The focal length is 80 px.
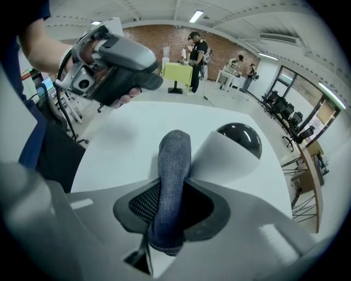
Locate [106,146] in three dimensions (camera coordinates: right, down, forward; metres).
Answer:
(-0.160, 0.020, 0.164)

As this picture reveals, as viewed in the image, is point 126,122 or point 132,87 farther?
point 126,122

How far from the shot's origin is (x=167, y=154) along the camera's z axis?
9.5 centimetres

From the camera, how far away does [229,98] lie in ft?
7.97

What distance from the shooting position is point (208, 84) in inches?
119.08

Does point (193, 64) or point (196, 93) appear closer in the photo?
point (193, 64)

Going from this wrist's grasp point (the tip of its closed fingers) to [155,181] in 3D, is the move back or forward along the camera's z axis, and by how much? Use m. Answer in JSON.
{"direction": "back", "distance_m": 0.026}

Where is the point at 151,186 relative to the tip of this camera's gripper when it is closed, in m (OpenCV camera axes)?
(-0.015, -0.005, -0.032)

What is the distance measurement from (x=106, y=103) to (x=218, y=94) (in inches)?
128.17

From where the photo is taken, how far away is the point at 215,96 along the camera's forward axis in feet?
7.55

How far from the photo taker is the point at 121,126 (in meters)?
0.21

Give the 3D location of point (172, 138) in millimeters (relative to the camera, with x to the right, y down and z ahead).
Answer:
(-2, 1, 103)

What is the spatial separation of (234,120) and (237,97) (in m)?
3.60

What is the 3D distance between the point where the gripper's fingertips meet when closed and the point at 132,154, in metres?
0.10

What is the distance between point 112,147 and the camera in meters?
0.17

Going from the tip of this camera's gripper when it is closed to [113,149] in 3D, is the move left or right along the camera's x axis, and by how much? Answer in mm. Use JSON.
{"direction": "left", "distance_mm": 128}

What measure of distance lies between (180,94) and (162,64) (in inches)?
96.16

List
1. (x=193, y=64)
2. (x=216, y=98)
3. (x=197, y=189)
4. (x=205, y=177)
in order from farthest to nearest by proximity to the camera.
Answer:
1. (x=216, y=98)
2. (x=193, y=64)
3. (x=205, y=177)
4. (x=197, y=189)

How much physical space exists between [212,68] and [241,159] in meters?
5.00

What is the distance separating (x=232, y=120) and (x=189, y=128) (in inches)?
7.56

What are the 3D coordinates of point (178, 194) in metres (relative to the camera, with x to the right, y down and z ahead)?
(0.005, 0.057, 0.073)

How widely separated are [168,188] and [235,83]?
5.37 meters

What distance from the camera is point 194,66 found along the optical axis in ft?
5.07

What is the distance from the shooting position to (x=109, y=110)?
4.982ft

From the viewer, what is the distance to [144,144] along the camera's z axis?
178mm

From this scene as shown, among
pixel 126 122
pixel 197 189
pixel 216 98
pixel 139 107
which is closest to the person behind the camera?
pixel 197 189

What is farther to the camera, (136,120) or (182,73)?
(182,73)
